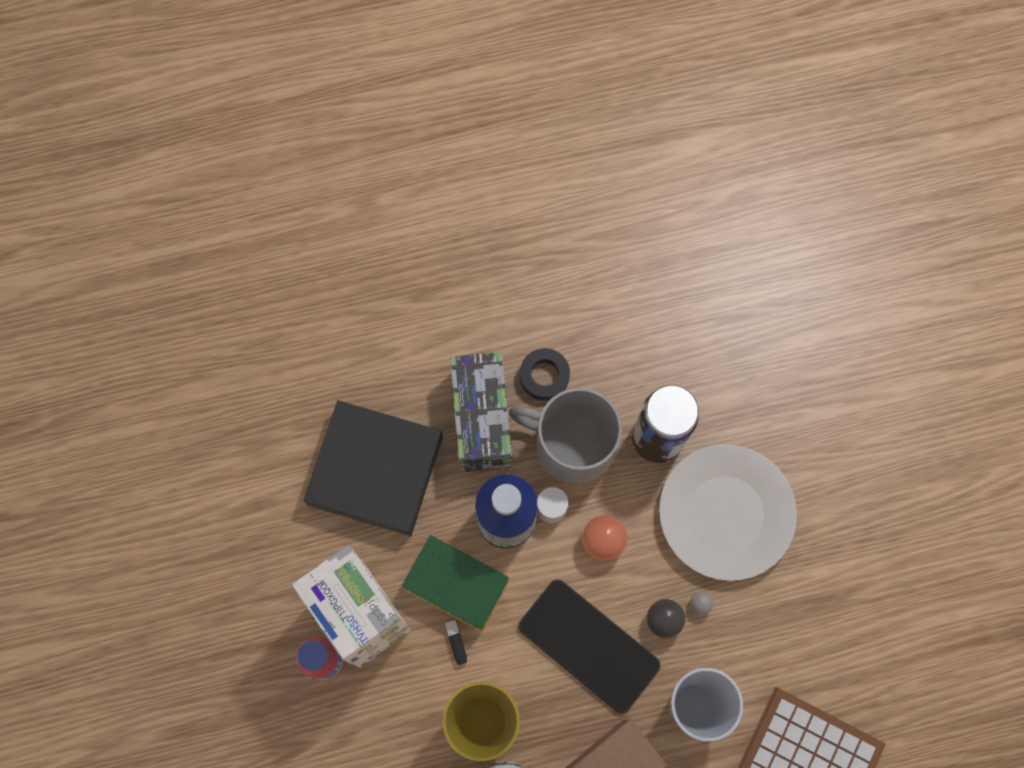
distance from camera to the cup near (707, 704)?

About 4.8 feet.

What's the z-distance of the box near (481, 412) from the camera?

Roughly 4.8 feet.

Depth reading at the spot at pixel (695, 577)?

The depth is 4.9 feet.

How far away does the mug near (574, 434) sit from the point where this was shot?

Estimated at 5.0 feet.

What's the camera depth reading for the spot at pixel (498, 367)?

It's about 4.9 feet away.

